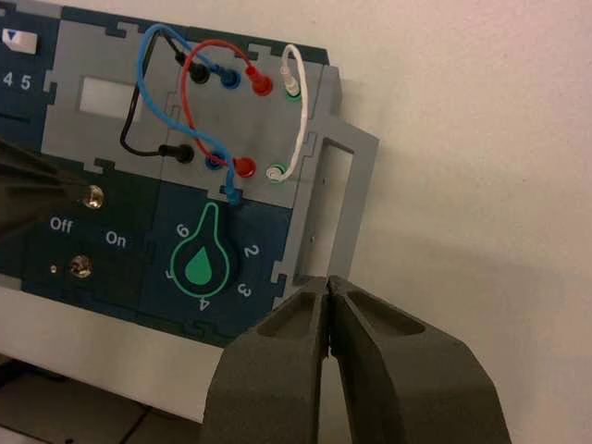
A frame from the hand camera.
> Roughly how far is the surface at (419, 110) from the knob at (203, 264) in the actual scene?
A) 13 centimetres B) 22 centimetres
B)
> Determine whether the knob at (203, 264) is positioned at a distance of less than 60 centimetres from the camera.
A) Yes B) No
A)
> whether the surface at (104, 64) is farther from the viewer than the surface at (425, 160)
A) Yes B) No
B)
